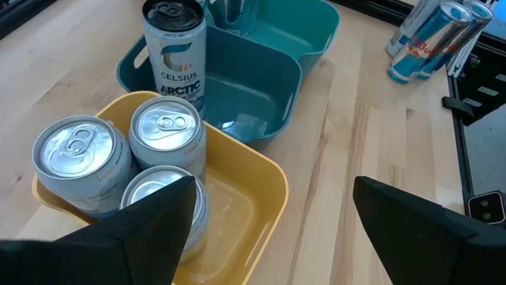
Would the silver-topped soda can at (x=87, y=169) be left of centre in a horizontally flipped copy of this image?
No
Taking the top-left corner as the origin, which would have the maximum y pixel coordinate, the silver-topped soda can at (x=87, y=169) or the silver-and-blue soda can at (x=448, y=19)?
The silver-topped soda can
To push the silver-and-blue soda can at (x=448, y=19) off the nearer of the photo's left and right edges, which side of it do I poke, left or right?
Left
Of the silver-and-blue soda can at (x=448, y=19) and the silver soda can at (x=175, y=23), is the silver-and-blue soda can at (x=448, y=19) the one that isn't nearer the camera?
Yes
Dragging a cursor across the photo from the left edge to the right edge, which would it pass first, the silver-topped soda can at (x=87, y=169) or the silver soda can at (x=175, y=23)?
The silver-topped soda can
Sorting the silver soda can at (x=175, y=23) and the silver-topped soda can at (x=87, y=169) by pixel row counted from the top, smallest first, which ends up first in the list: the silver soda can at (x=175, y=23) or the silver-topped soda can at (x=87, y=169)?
The silver soda can
